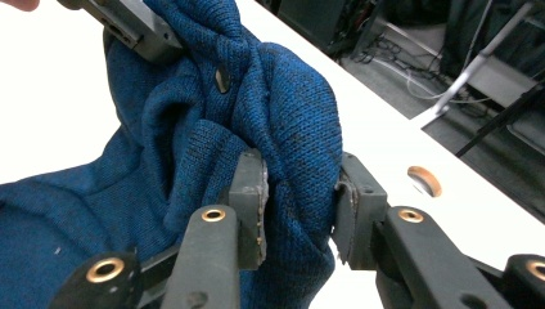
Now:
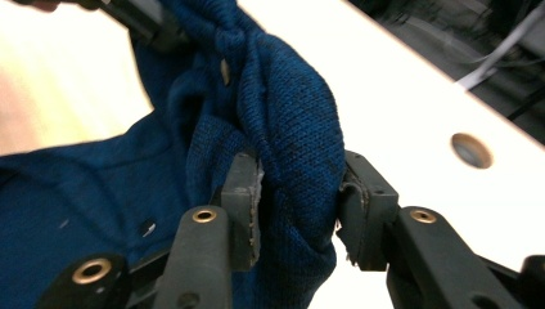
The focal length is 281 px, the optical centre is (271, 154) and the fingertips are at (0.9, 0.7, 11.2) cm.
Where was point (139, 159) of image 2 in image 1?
[117, 180]
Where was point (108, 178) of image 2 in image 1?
[94, 203]
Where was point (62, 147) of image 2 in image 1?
[49, 174]
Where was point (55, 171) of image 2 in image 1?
[44, 200]
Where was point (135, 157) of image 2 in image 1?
[114, 179]
